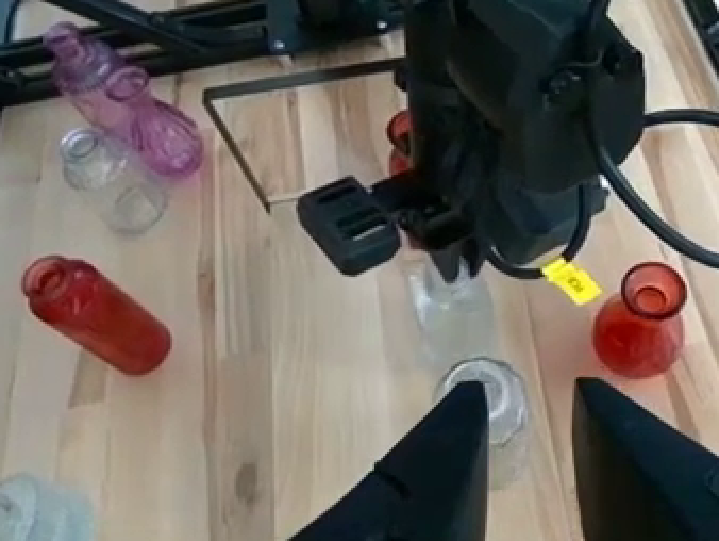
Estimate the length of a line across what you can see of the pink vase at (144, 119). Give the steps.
True size ≈ 10.6 cm
Edge pixels: (109, 83), (196, 171)
Size in the image = sqrt((196 - 109)^2 + (171 - 83)^2) = 124 px
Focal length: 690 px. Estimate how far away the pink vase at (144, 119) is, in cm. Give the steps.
Depth = focal length * true size / size in the image = 690 * 10.6 / 124 = 59.0 cm
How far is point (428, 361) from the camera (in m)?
0.516
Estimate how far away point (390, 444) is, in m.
0.491
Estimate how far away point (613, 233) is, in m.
0.600
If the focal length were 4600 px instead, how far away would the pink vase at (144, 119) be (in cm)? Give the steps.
Depth = focal length * true size / size in the image = 4600 * 10.6 / 124 = 393.2 cm
